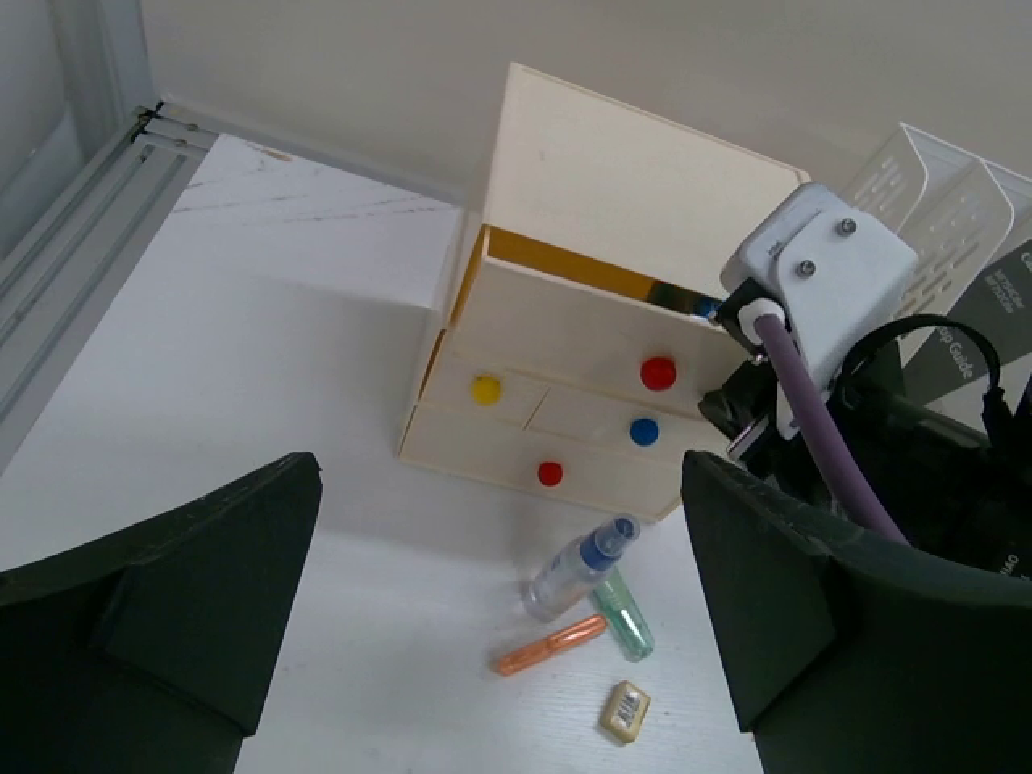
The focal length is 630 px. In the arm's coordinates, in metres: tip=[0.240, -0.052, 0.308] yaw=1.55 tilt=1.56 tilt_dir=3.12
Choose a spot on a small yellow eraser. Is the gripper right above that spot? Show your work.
Small yellow eraser: pixel (624, 710)
Going straight down, the gripper lands at: (349, 720)
Error right in the image: about 0.179 m
Error up in the image: about 0.015 m
Image right, in the arm's axes = (cos(yaw), sin(yaw)) = (cos(1.55), sin(1.55)) = (0.021, 1.000)
Image up, in the arm's axes = (-sin(yaw), cos(yaw)) = (-1.000, 0.021)
Move = error right * image right + error up * image up = 0.179 * (0.021, 1.000) + 0.015 * (-1.000, 0.021) = (-0.011, 0.179) m
Target = tip + move = (0.240, -0.052) + (-0.011, 0.179) = (0.229, 0.127) m
Distance to move = sqrt((-0.011)^2 + 0.179^2) = 0.179 m
Lined up (within 0.02 m)? 0.179 >= 0.02, so no
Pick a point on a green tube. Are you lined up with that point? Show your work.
Green tube: pixel (621, 616)
Going straight down, the gripper lands at: (349, 720)
Error right in the image: about 0.183 m
Error up in the image: about 0.080 m
Image right, in the arm's axes = (cos(yaw), sin(yaw)) = (cos(1.55), sin(1.55)) = (0.021, 1.000)
Image up, in the arm's axes = (-sin(yaw), cos(yaw)) = (-1.000, 0.021)
Move = error right * image right + error up * image up = 0.183 * (0.021, 1.000) + 0.080 * (-1.000, 0.021) = (-0.076, 0.185) m
Target = tip + move = (0.240, -0.052) + (-0.076, 0.185) = (0.164, 0.133) m
Distance to move = sqrt((-0.076)^2 + 0.185^2) = 0.200 m
Lined up (within 0.02 m)? 0.200 >= 0.02, so no
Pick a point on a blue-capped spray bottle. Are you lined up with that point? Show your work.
Blue-capped spray bottle: pixel (579, 568)
Going straight down, the gripper lands at: (349, 720)
Error right in the image: about 0.117 m
Error up in the image: about 0.077 m
Image right, in the arm's axes = (cos(yaw), sin(yaw)) = (cos(1.55), sin(1.55)) = (0.021, 1.000)
Image up, in the arm's axes = (-sin(yaw), cos(yaw)) = (-1.000, 0.021)
Move = error right * image right + error up * image up = 0.117 * (0.021, 1.000) + 0.077 * (-1.000, 0.021) = (-0.075, 0.119) m
Target = tip + move = (0.240, -0.052) + (-0.075, 0.119) = (0.165, 0.067) m
Distance to move = sqrt((-0.075)^2 + 0.119^2) = 0.141 m
Lined up (within 0.02 m)? 0.141 >= 0.02, so no
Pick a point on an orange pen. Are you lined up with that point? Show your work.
Orange pen: pixel (549, 644)
Going straight down, the gripper lands at: (349, 720)
Error right in the image: about 0.123 m
Error up in the image: about 0.053 m
Image right, in the arm's axes = (cos(yaw), sin(yaw)) = (cos(1.55), sin(1.55)) = (0.021, 1.000)
Image up, in the arm's axes = (-sin(yaw), cos(yaw)) = (-1.000, 0.021)
Move = error right * image right + error up * image up = 0.123 * (0.021, 1.000) + 0.053 * (-1.000, 0.021) = (-0.050, 0.124) m
Target = tip + move = (0.240, -0.052) + (-0.050, 0.124) = (0.190, 0.072) m
Distance to move = sqrt((-0.050)^2 + 0.124^2) = 0.134 m
Lined up (within 0.02 m)? 0.134 >= 0.02, so no
